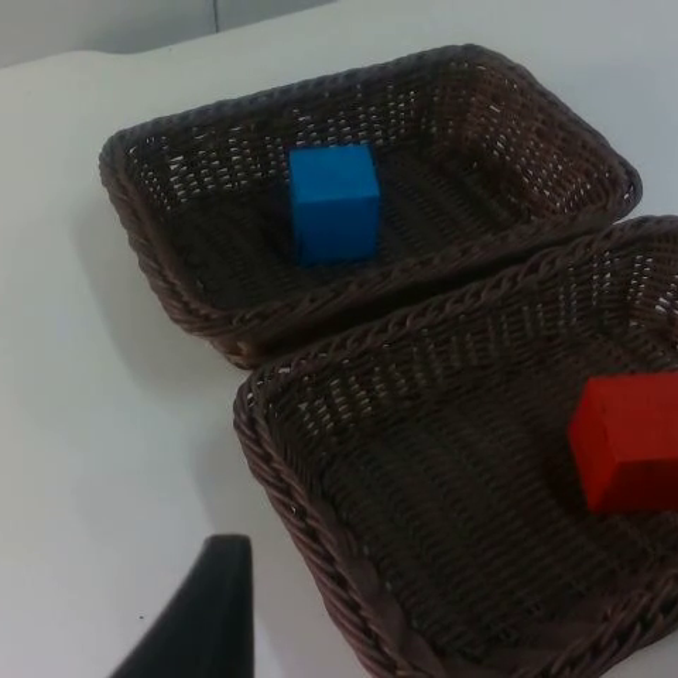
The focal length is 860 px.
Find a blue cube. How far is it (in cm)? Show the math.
Position in the image: (334, 204)
Edges: (332, 145), (339, 262)
Span in pixels = sqrt((339 - 332)**2 + (262 - 145)**2) = 117 px
True span ~ 7.1 cm
Depth = focal length * true span / span in pixels = 860 * 7.1 / 117 = 52.2 cm
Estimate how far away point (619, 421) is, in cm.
40.7
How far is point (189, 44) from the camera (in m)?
0.742
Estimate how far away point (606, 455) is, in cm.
40.7
